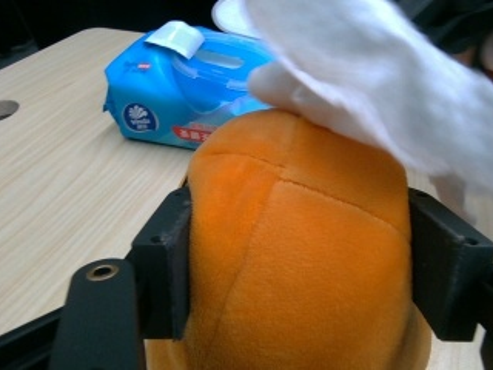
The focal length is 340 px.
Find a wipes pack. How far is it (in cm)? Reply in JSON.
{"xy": [176, 76], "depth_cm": 27.7}
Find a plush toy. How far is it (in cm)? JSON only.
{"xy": [301, 253], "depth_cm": 7.4}
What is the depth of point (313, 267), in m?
0.073
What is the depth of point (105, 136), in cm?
32.5
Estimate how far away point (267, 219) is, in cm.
7.6
